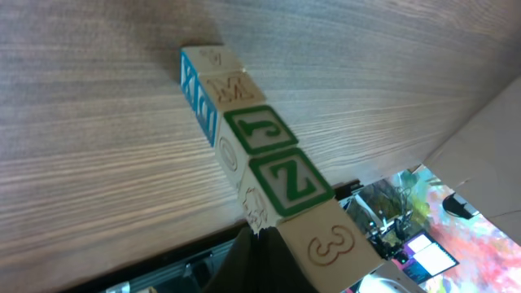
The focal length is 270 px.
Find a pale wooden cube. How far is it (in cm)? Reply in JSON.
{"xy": [285, 186], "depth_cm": 11.1}
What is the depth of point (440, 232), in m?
2.142
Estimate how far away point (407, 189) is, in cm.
227.3
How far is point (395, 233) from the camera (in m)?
2.185
